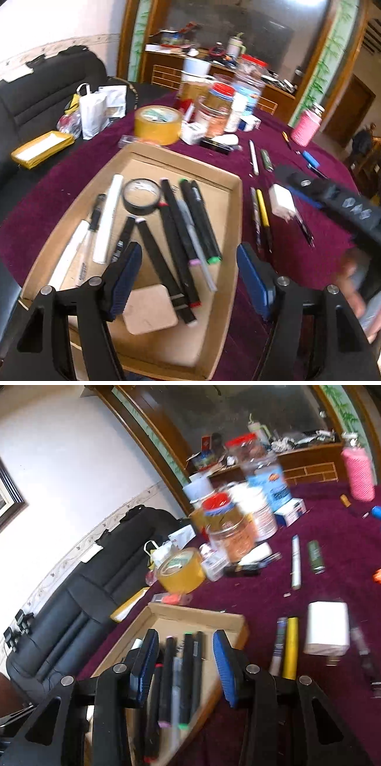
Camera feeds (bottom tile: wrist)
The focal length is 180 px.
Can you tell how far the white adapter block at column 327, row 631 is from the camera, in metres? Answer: Approximately 0.147 metres.
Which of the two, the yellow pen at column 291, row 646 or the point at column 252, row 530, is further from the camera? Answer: My answer is the point at column 252, row 530.
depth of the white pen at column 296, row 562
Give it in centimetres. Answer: Close to 27.5 centimetres.
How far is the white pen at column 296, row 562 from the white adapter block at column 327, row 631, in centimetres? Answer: That's roughly 15.6 centimetres.
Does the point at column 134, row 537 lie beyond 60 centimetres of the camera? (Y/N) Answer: Y
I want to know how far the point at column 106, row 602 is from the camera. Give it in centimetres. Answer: The depth is 107.9 centimetres.
